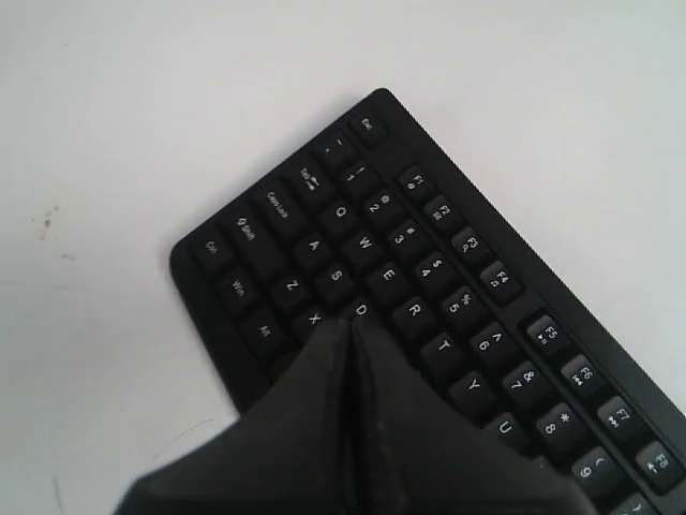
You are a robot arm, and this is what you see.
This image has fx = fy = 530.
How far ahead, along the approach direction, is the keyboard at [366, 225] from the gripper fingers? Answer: 12.7 centimetres.
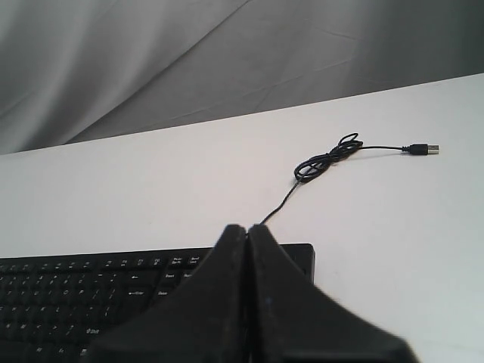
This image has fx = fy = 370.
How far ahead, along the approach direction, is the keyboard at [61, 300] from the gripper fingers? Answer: 20.4 centimetres.
